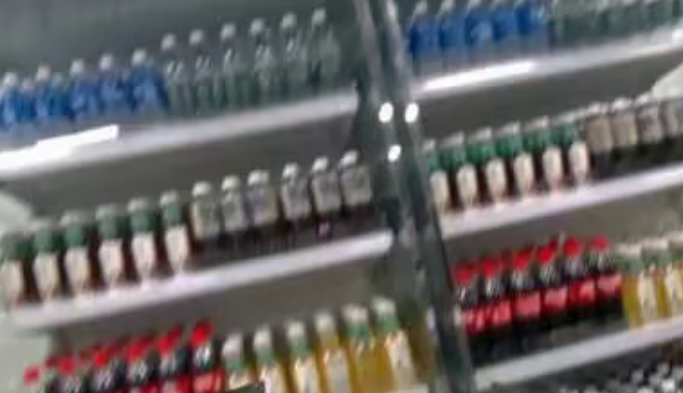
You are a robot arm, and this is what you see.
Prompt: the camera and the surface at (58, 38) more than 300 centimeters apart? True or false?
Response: False

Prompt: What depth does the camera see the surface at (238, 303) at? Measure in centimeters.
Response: Approx. 116.8 centimeters

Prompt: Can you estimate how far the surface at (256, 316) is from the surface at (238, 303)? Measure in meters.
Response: Approx. 0.048 meters

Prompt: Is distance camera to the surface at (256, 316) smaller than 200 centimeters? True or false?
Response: True

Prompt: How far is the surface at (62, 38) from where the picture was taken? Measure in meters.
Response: Approx. 1.212 meters

